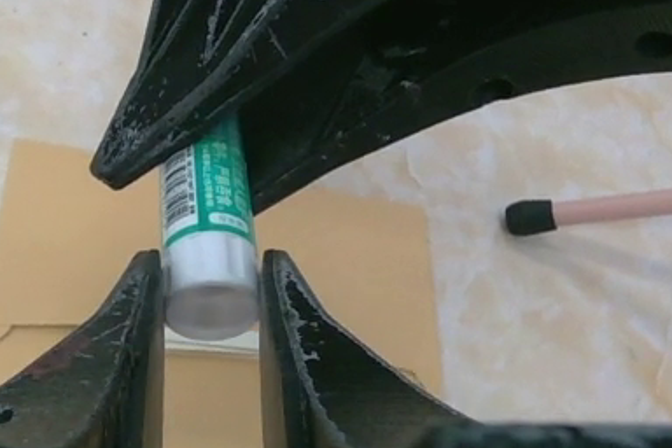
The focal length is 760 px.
[request] how far the brown kraft-paper envelope at (76, 224) from the glue stick at (203, 172)
In cm, please. No need to be exact. Leave out the unit.
[reply] 21
[request] What's your best estimate of how long the glue stick at (203, 172) is in cm? No need to be exact. Leave out the unit.
[reply] 4
[request] Which object has the greater depth, the brown kraft-paper envelope at (76, 224) or the glue stick at (203, 172)?
[reply] brown kraft-paper envelope
[request] Can you estimate how wide the glue stick at (203, 172) actually is in cm? No need to be exact. Leave out the unit.
[reply] 2
